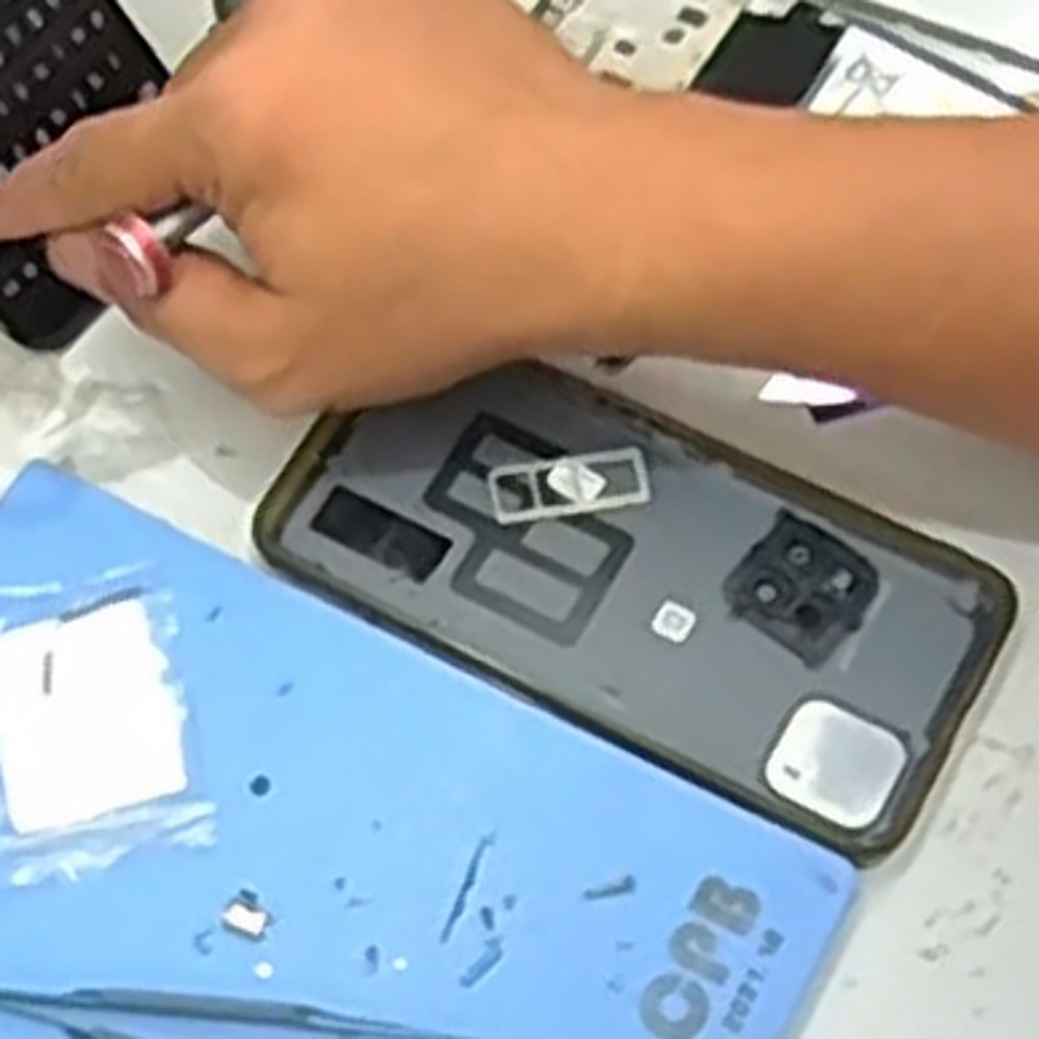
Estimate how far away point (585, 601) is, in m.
0.415
